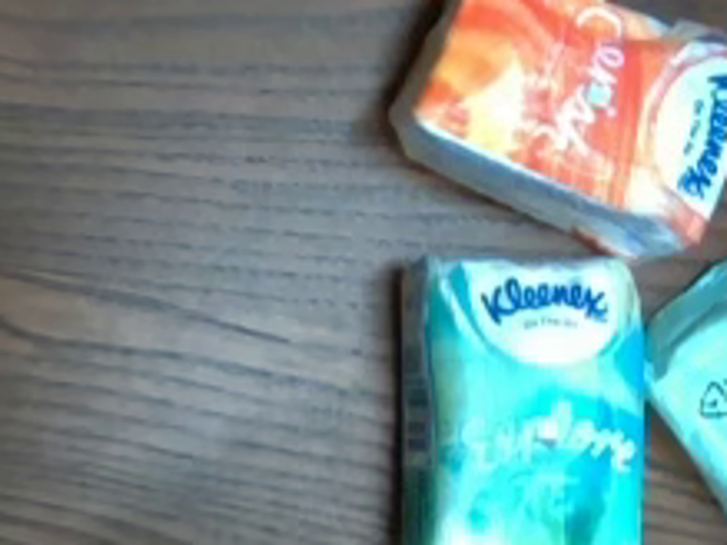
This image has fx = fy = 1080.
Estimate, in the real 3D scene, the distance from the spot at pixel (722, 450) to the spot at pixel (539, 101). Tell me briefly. 9.3 centimetres or so.
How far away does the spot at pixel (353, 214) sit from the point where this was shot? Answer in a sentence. The spot at pixel (353, 214) sits about 27.2 centimetres away.
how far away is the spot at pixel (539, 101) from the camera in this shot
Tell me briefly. Roughly 25.3 centimetres from the viewpoint.
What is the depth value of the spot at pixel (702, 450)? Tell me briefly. About 26.9 centimetres.
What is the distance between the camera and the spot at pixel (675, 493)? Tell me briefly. 28.6 centimetres or so.
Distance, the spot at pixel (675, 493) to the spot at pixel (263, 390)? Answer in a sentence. It comes to 11.0 centimetres.
